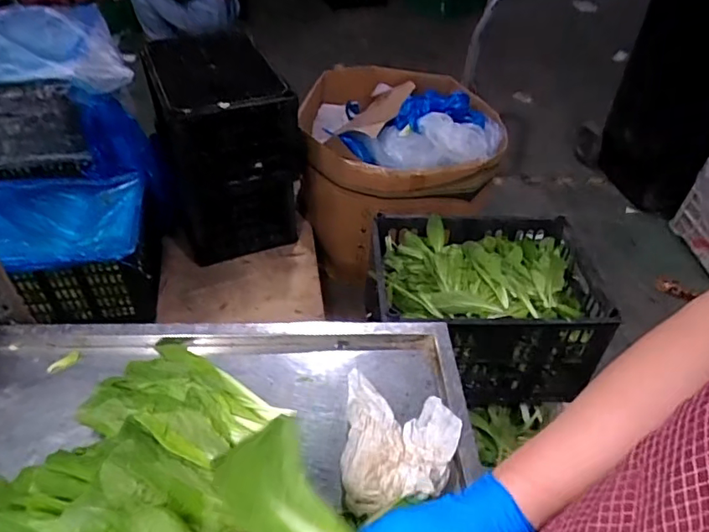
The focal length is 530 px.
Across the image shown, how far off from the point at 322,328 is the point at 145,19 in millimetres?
1859

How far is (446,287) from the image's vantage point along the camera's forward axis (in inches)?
42.06

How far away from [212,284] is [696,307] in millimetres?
1274

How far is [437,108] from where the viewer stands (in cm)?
138.3

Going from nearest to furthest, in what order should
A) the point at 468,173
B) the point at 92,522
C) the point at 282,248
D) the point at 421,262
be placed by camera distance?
the point at 92,522 → the point at 421,262 → the point at 468,173 → the point at 282,248

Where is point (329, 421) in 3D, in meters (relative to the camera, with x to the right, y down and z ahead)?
(-0.027, 0.172, 0.588)

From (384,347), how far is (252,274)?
91.3cm

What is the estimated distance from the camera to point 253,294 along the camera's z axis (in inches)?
57.69

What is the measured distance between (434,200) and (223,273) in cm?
63.3

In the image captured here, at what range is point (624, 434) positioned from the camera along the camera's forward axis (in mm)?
378

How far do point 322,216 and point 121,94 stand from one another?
0.628 meters

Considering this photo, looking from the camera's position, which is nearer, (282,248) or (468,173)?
(468,173)

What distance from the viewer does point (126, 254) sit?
120.7 centimetres

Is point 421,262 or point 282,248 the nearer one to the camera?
point 421,262

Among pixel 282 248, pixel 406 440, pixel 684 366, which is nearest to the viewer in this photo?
pixel 684 366

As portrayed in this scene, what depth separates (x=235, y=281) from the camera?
149.3 centimetres

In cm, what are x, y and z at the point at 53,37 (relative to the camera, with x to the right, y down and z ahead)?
(-68.8, -52.1, 120.9)

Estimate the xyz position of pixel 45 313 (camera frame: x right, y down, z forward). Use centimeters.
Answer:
(-74.5, 11.4, 127.7)

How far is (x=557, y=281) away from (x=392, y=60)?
62.10 inches

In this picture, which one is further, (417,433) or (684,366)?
(417,433)

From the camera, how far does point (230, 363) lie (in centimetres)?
62.6

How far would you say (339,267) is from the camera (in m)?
1.635

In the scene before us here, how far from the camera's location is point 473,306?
1.035 m
